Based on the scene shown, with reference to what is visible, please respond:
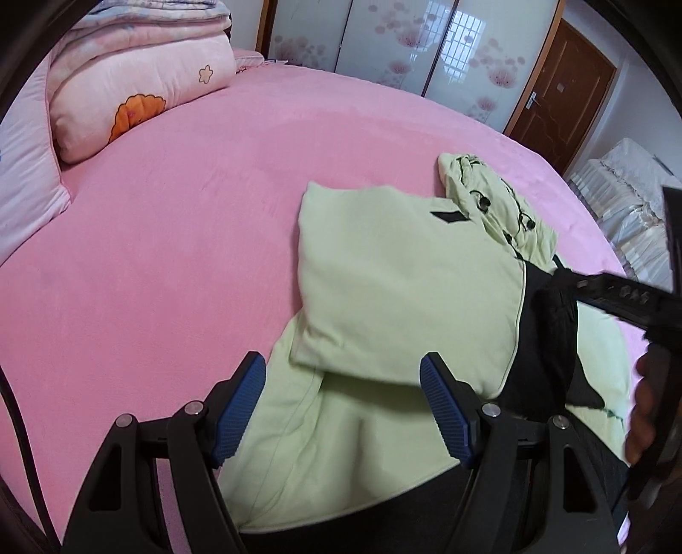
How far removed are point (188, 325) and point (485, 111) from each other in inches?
86.30

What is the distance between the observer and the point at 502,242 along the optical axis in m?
0.306

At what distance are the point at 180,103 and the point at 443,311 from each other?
0.753m

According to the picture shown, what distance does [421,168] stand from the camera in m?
0.412

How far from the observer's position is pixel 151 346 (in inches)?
5.98

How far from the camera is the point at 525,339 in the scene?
20.8cm

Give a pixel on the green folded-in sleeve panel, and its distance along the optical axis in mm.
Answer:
(400, 281), 202 mm

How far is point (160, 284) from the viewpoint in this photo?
0.183 m

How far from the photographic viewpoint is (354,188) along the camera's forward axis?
0.319 m

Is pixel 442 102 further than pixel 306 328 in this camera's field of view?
Yes

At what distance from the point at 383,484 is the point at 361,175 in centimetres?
35.6

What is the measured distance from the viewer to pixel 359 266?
0.205 meters

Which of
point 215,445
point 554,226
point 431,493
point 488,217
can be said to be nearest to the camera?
point 215,445

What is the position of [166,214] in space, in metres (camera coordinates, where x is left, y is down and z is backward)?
(0.187, -0.081, -0.232)

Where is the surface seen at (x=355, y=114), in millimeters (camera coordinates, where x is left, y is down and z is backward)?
(-39, -432, -549)

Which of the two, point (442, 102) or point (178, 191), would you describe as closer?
point (178, 191)

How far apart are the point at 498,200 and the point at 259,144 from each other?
401mm

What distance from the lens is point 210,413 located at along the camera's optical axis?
2.77 inches
